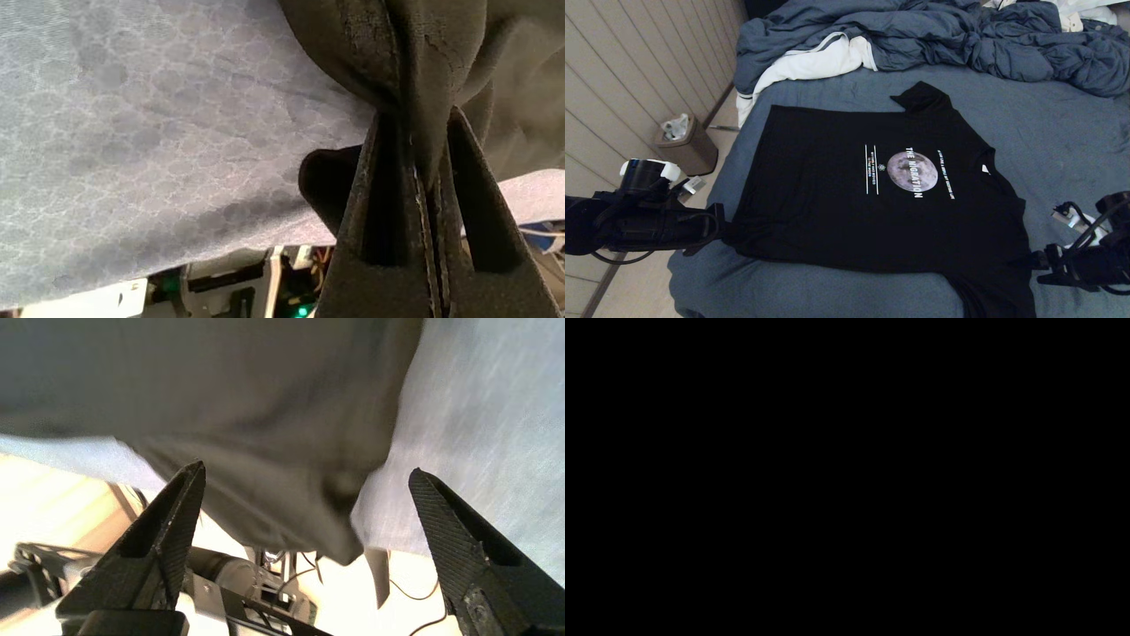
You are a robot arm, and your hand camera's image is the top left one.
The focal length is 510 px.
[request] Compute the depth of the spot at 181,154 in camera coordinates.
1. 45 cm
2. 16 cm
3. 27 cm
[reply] 2. 16 cm
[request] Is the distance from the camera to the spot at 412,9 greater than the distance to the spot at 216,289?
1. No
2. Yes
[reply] 1. No
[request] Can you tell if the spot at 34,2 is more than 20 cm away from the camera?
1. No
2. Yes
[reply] 1. No
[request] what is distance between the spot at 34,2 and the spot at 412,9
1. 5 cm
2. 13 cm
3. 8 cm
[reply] 3. 8 cm
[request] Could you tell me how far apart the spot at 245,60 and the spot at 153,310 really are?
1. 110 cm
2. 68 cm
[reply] 2. 68 cm
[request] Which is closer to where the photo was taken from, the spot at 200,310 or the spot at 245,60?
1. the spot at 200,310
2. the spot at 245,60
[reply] 2. the spot at 245,60
